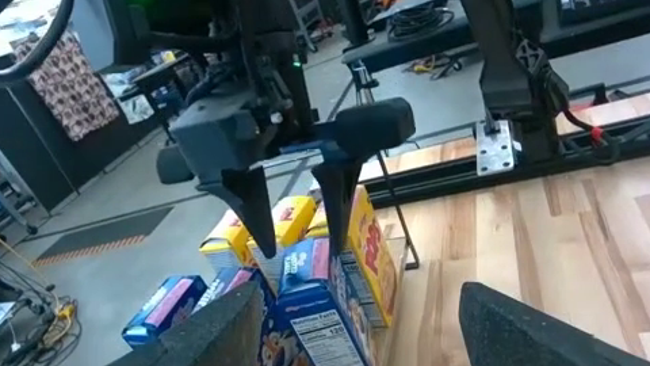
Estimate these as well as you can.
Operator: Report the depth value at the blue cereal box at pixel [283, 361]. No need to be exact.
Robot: 380 mm.
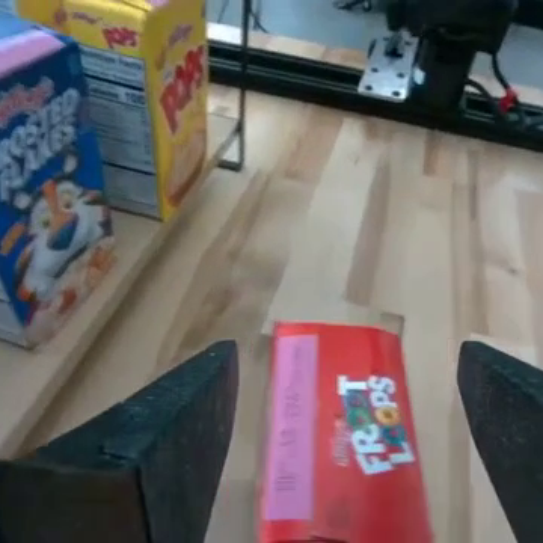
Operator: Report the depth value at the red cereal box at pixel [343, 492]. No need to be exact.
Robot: 118 mm.
